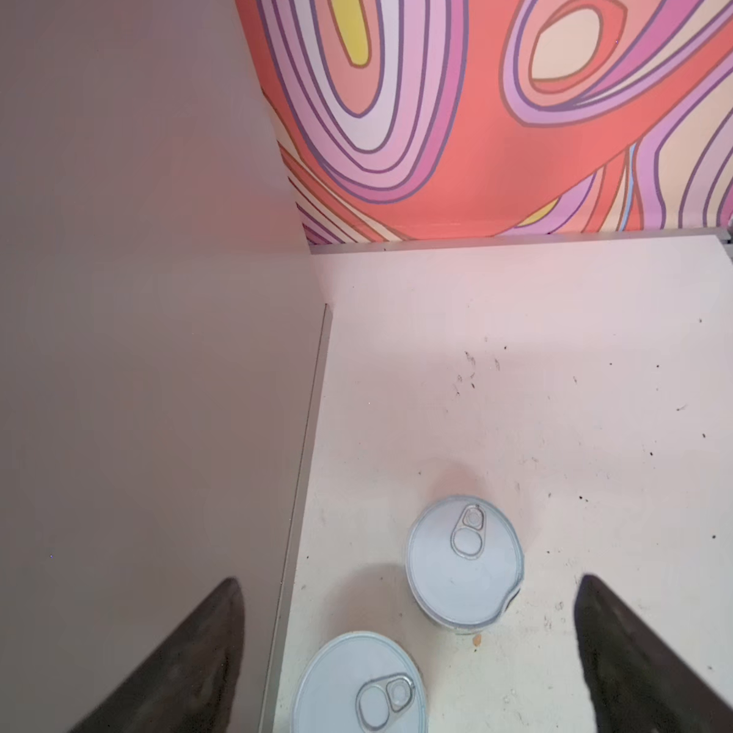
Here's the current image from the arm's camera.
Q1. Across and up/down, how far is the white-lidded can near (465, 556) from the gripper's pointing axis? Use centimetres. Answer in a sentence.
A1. The sideways and vertical offset from the gripper's axis to the white-lidded can near (465, 556) is 4.2 centimetres to the right and 13.3 centimetres down.

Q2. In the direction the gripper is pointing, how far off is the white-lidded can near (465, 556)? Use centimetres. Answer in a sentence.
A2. Along the gripper's pointing direction, the white-lidded can near (465, 556) lies ahead of the fingertips by 12.1 centimetres.

